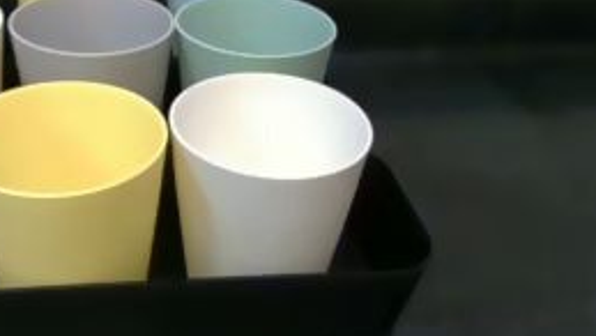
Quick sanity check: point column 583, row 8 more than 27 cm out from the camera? Yes
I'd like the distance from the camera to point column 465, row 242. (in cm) About 37.2 cm
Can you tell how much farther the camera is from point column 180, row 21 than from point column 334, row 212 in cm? About 7.6 cm
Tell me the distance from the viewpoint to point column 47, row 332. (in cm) About 26.2 cm
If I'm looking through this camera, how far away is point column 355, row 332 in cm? About 30.1 cm
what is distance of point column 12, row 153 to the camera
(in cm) About 27.2 cm
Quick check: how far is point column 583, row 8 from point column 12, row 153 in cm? About 43.8 cm
